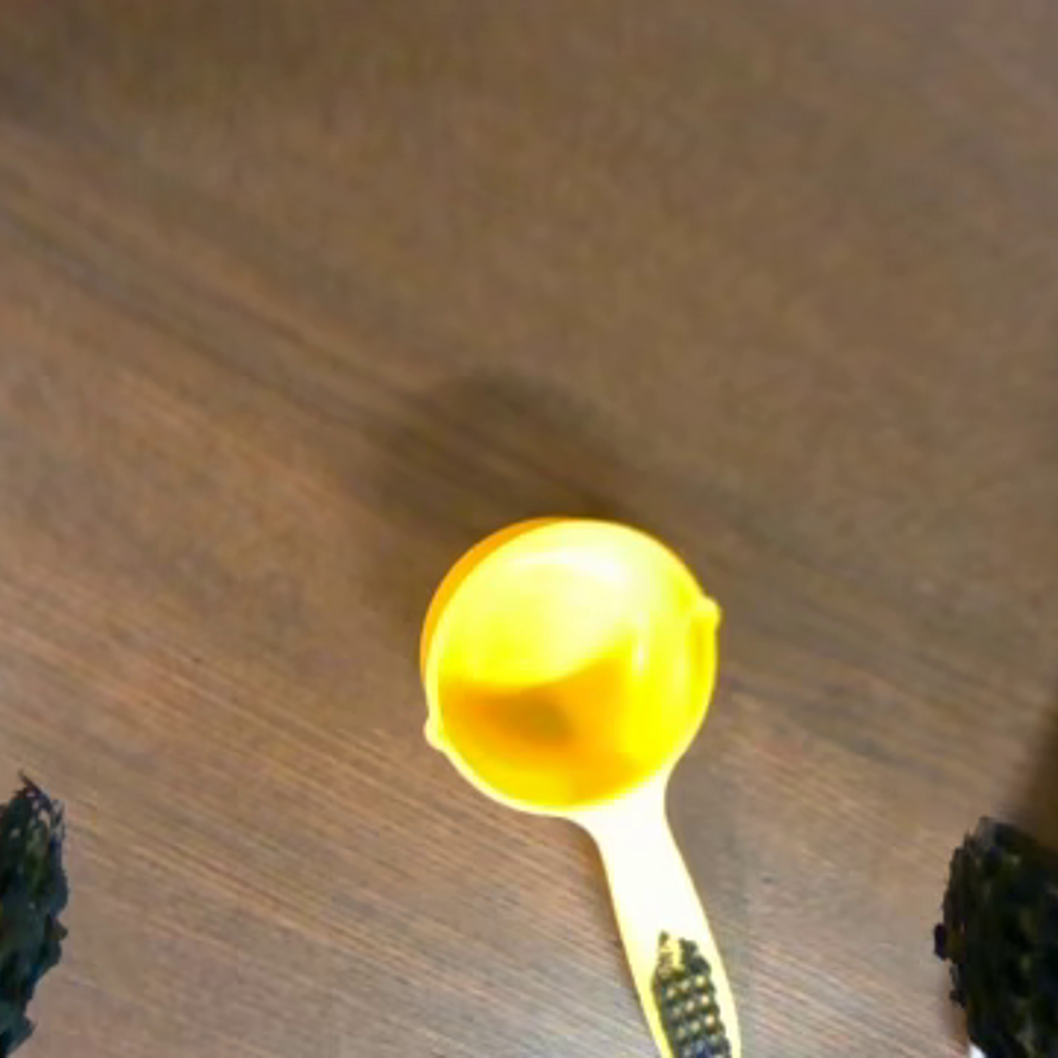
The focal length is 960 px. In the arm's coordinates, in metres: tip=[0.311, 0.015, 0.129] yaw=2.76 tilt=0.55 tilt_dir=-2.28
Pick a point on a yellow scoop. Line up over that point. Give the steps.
Yellow scoop: pixel (568, 630)
Going straight down, the gripper lands at: (405, 705)
Error right in the picture ≈ 0.038 m
Error up in the picture ≈ 0.018 m
Picture right, in the arm's axes = (cos(yaw), sin(yaw)) = (cos(2.76), sin(2.76)) = (-0.928, 0.372)
Picture up, in the arm's axes = (-sin(yaw), cos(yaw)) = (-0.372, -0.928)
Move = error right × picture right + error up × picture up = 0.038 × (-0.928, 0.372) + 0.018 × (-0.372, -0.928) = (-0.042, -0.003) m
New position = tip + move = (0.311, 0.015) + (-0.042, -0.003) = (0.269, 0.012) m
Distance to move = √((-0.042)² + (-0.003)²) = 0.042 m
Lined up before moving (within 0.02 m)? 0.042 ≥ 0.02, so no
